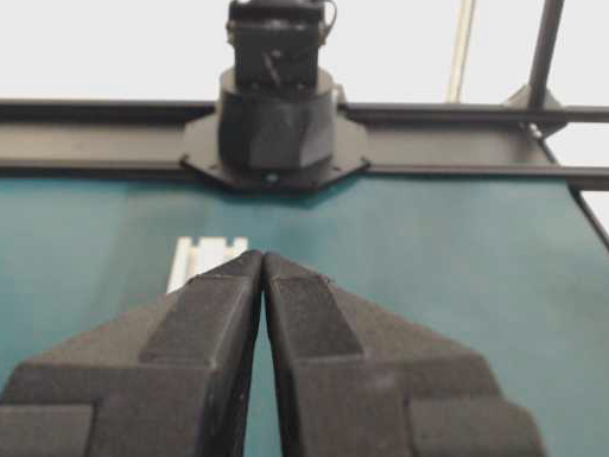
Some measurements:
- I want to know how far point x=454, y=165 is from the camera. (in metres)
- 0.789 m, roughly.
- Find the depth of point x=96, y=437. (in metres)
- Estimated at 0.079 m.
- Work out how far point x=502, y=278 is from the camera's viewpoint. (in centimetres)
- Estimated at 62.4 cm.
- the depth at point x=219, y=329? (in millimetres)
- I'd estimate 110 mm.
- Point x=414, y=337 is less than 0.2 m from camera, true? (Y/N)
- Y
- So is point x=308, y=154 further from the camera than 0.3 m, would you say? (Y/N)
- Y
